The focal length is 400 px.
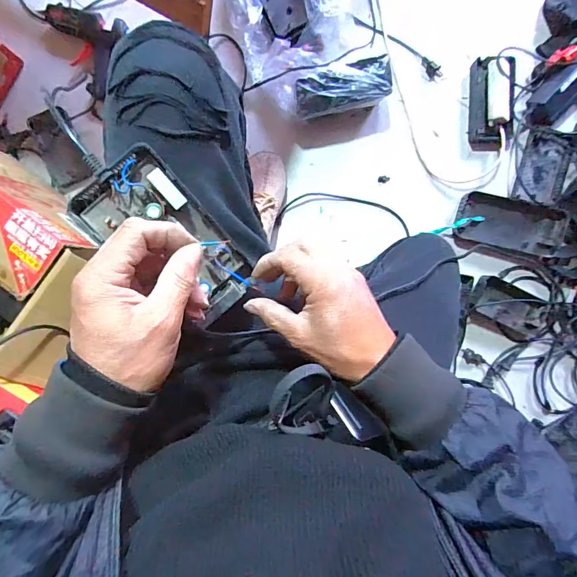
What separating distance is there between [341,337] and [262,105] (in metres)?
0.68

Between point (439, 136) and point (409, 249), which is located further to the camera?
point (439, 136)

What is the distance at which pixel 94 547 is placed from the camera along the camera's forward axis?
0.738 ft

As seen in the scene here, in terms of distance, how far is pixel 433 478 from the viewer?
0.31m

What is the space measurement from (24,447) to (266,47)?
0.79m

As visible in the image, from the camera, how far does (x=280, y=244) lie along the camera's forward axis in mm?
867

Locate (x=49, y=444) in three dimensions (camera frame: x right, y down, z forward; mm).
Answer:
(-149, 98, 250)

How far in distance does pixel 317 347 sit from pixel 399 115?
2.228 feet

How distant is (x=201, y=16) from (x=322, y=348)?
27.40 inches

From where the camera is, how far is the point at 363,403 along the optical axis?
33.8 centimetres

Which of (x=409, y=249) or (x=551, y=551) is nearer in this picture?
(x=551, y=551)

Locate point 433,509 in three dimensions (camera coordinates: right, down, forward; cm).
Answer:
(10.9, 16.5, 30.0)

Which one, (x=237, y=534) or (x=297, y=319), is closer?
(x=237, y=534)

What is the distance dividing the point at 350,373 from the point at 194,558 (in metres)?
0.16

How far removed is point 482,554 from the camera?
10.33 inches

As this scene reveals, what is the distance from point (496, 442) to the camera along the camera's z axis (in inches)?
11.50

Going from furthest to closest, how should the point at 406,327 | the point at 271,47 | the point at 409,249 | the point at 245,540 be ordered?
the point at 271,47, the point at 409,249, the point at 406,327, the point at 245,540

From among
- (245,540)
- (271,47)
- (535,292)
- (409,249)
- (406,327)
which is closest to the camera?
(245,540)

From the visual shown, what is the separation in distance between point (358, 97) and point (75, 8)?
0.61 metres

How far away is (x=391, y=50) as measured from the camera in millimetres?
821

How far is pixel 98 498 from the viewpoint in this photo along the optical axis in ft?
0.88

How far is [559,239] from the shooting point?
83.5 cm

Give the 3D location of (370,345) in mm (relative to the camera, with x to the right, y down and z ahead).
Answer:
(66, 46, 320)
